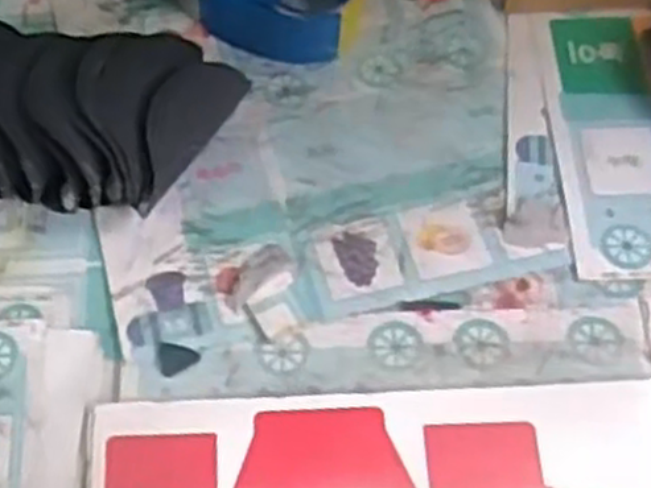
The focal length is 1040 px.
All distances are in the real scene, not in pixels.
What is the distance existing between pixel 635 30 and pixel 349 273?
1.246ft

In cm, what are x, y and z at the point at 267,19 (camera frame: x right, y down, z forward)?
(-5.3, -20.3, 94.1)

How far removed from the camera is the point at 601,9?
990 mm

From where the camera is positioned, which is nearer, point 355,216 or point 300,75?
point 355,216

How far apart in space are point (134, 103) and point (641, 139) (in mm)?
432

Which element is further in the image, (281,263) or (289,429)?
(281,263)

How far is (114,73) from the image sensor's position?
0.814m

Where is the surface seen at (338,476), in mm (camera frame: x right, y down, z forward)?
(9, 165, 737)

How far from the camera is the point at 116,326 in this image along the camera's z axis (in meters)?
0.798

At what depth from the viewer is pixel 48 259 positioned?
2.743 feet

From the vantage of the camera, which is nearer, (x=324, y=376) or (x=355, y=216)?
(x=324, y=376)

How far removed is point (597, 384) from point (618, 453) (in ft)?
0.175

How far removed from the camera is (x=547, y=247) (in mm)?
854

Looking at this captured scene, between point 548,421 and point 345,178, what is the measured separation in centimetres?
25.7

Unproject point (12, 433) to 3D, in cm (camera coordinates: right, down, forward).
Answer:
(-22.9, 13.9, 74.6)

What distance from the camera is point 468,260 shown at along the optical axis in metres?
0.848

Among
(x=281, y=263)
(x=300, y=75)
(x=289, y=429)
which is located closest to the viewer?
(x=289, y=429)

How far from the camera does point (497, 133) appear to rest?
916mm

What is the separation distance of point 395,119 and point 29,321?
35.9 cm

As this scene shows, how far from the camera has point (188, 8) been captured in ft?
3.237

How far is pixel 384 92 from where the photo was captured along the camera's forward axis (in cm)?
93.6

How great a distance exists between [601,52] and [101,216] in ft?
1.559

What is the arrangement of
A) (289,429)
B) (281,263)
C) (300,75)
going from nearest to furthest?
(289,429) → (281,263) → (300,75)
